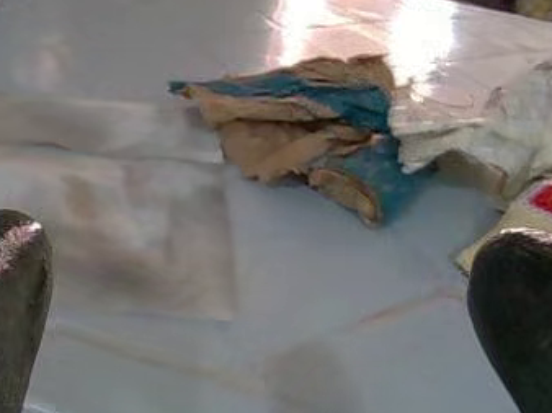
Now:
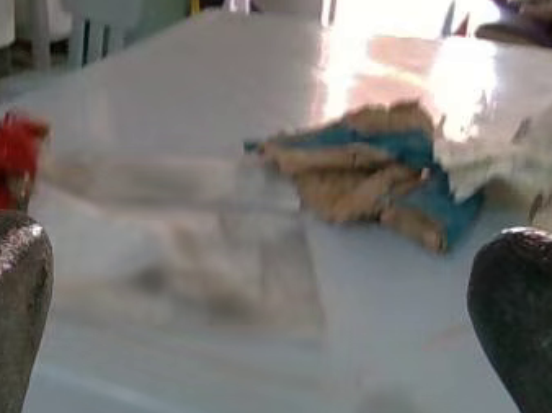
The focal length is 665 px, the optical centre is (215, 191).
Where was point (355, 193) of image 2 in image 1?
[288, 150]
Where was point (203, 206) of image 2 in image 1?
[110, 155]
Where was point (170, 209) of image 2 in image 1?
[70, 157]
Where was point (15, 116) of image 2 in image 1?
out of view
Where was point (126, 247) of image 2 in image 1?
[7, 198]
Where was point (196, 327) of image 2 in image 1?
[79, 299]
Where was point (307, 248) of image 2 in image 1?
[226, 210]
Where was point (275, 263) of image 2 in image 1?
[185, 225]
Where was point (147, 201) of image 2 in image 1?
[45, 146]
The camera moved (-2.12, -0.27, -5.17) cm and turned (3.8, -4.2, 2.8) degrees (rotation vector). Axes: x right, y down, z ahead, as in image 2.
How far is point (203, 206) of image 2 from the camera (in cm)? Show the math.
Match in image 1: (110, 155)
Lens distortion: small
With the camera's turn undone = (110, 155) rotated by (-3.8, 4.2, -2.8) degrees = (159, 203)
Shift in x = 159 − 203 = -44 px
Pixels from centre = 159 − 215 = -56 px
Depth = (focal length × move right − pixels from centre × move ahead) ÷ shift = (665 × (-2.12) − (-56) × (-5.17)) ÷ (-44) = (-1409.8 − 289.52) ÷ (-44) = -1699.32 ÷ (-44) = 38.6 cm
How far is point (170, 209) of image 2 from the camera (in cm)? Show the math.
Match in image 1: (70, 157)
Lens distortion: small
With the camera's turn undone = (70, 157) rotated by (-3.8, 4.2, -2.8) degrees = (120, 207)
Shift in x = 120 − 170 = -50 px
Pixels from centre = 120 − 215 = -95 px
Depth = (focal length × move right − pixels from centre × move ahead) ÷ shift = (665 × (-2.12) − (-95) × (-5.17)) ÷ (-50) = (-1409.8 − 491.15) ÷ (-50) = -1900.95 ÷ (-50) = 38.0 cm
